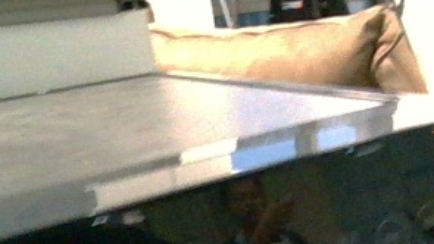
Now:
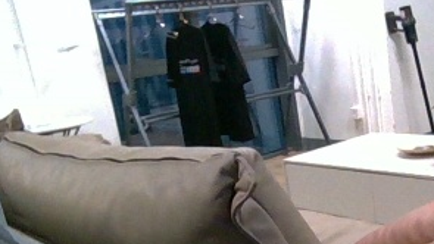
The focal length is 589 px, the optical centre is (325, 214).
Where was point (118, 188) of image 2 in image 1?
[256, 56]
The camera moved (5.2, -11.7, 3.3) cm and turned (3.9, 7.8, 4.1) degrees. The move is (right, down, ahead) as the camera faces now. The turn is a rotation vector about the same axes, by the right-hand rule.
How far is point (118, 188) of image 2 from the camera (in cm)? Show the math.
Match in image 1: (256, 56)
Lens distortion: small
Corrected for the turn = (256, 56) rotated by (-3.9, -7.8, -4.1) degrees = (165, 103)
Disparity in y = 103 - 188 = -85 px
Pixels from centre = 103 - 214 = -111 px
Depth = (focal length * move down - pixels from centre * move ahead) / disparity = (589 * (-11.7) - (-111) * 3.3) / (-85) = (-6891.3 - (-366.3)) / (-85) = -6525 / (-85) = 76.8 cm
